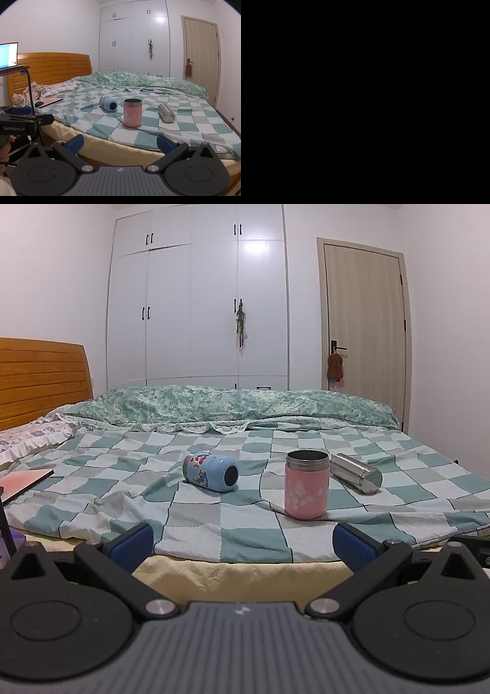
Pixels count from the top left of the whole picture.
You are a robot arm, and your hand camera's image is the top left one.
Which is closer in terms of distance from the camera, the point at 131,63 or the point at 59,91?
the point at 59,91

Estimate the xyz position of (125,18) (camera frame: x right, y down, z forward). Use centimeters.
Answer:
(9.0, -218.3, 203.8)

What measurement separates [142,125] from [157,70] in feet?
6.592

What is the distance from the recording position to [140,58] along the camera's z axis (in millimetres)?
2248

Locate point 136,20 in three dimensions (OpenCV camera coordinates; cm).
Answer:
(35.2, -204.9, 196.0)

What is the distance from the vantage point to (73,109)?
0.606 metres

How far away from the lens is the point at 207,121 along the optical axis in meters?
0.480

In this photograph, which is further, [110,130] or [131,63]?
[131,63]

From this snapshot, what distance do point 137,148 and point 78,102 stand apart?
63.8 cm

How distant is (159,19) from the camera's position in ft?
5.805

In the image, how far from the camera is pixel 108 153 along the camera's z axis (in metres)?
0.372

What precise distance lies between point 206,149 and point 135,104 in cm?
38.8

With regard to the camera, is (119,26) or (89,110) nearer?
(89,110)

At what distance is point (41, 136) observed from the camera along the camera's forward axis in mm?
559

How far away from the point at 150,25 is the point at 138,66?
3.390ft

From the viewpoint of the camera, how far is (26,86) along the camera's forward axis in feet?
3.403

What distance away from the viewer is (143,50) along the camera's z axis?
2.169 m
